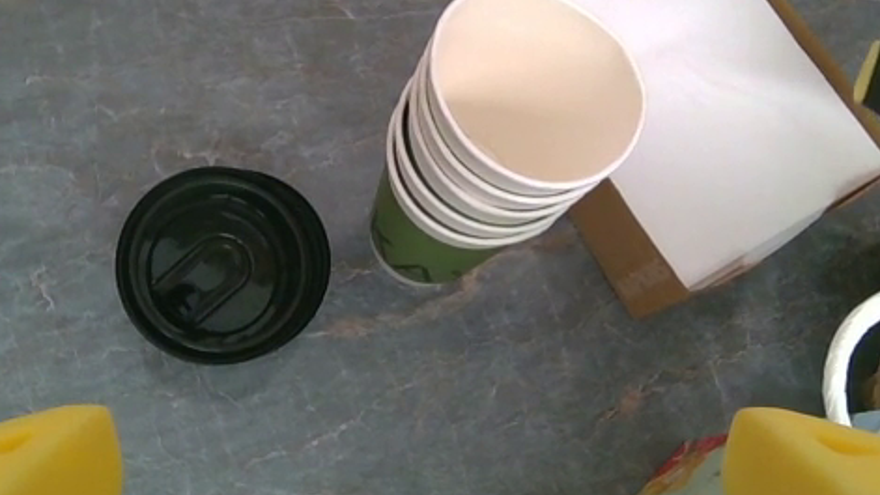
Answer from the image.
Panning which way, right or left, would bring the loose black lid near (x=221, y=264) through the centre of the view before it exits?
1) right 2) left
2)
Would the loose black lid near (x=221, y=264) be on the left or right hand side of a person facing the camera head-on?
1) left 2) right
2)
